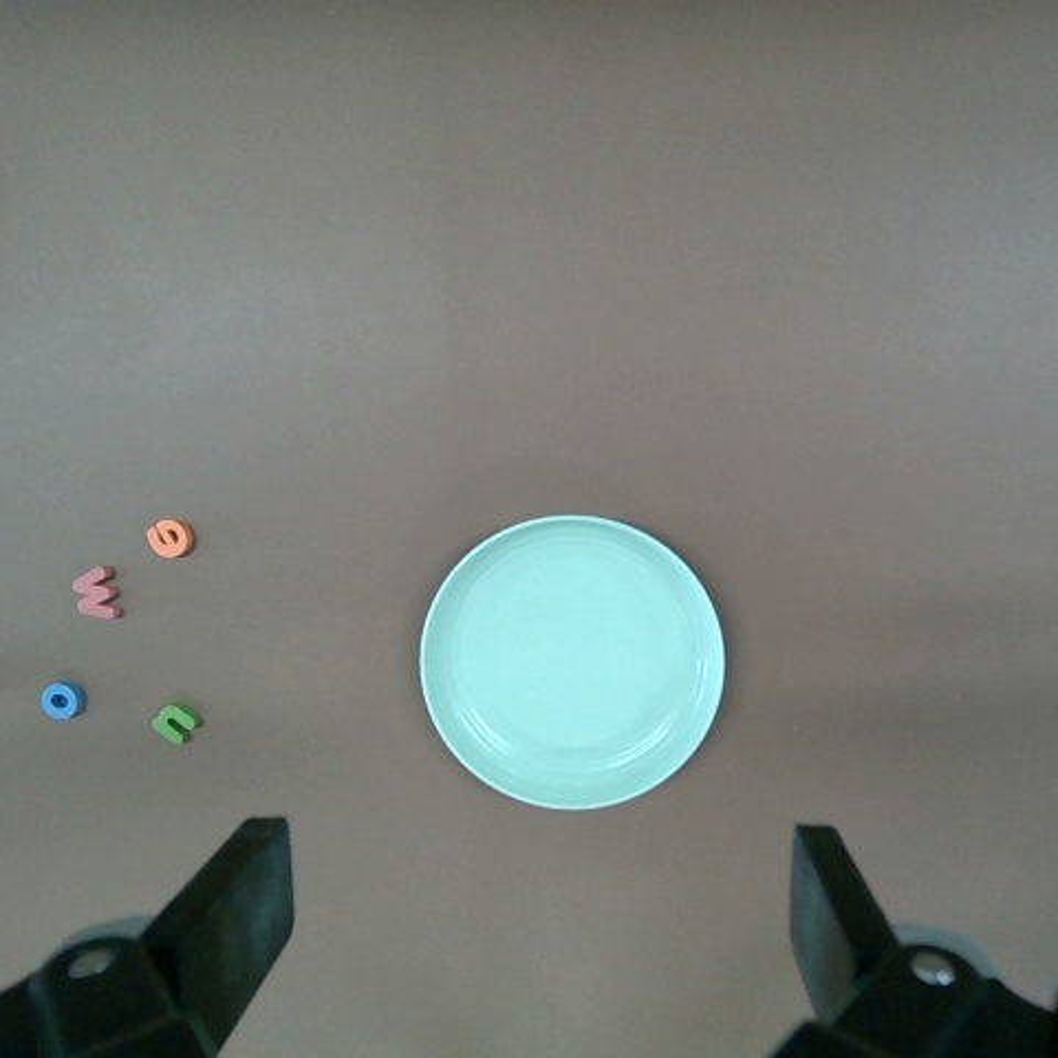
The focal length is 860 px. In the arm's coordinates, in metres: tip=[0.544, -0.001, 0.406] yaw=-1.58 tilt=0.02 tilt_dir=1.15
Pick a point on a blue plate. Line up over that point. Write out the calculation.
Blue plate: pixel (571, 662)
Where the gripper would land: (595, 557)
Offset right in the image ≈ -0.016 m
Offset up in the image ≈ -0.072 m
Image right, in the arm's axes = (cos(yaw), sin(yaw)) = (cos(-1.58), sin(-1.58)) = (-0.009, -1.000)
Image up, in the arm's axes = (-sin(yaw), cos(yaw)) = (1.000, -0.009)
Move = offset right * image right + offset up * image up = -0.016 * (-0.009, -1.000) + (-0.072) * (1.000, -0.009) = (-0.072, 0.017) m
New position = tip + move = (0.544, -0.001) + (-0.072, 0.017) = (0.472, 0.016) m
Distance to move = sqrt((-0.072)^2 + 0.017^2) = 0.074 m
Lined up before the move (within 0.02 m)? 0.074 >= 0.02, so no
